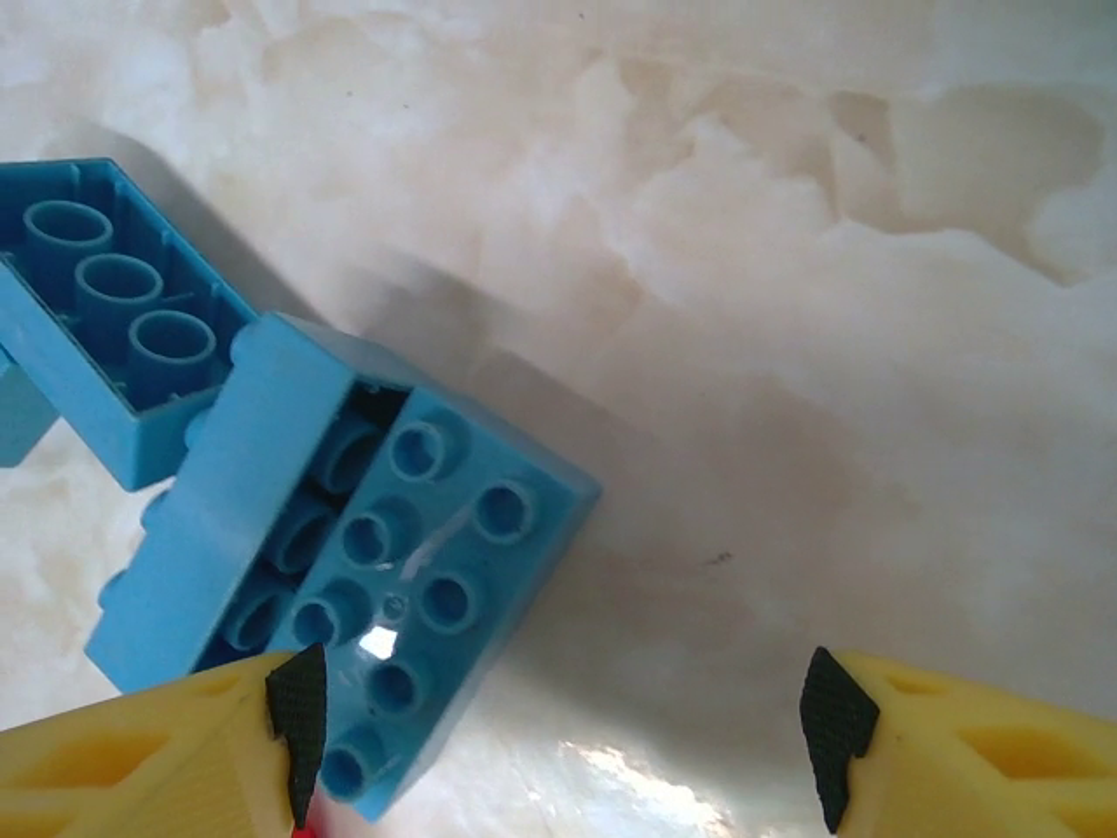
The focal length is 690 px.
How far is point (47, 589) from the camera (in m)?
0.150
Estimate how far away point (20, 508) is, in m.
0.153
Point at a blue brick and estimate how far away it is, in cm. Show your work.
Position in the image: (123, 322)
Edges: (26, 376), (178, 234)
Size in pixels = sqrt((178 - 26)^2 + (376 - 234)^2) = 208 px
Physical size: about 3.7 cm
Distance = focal length * physical size / size in pixels = 690 * 3.7 / 208 = 12.3 cm
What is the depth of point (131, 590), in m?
0.106
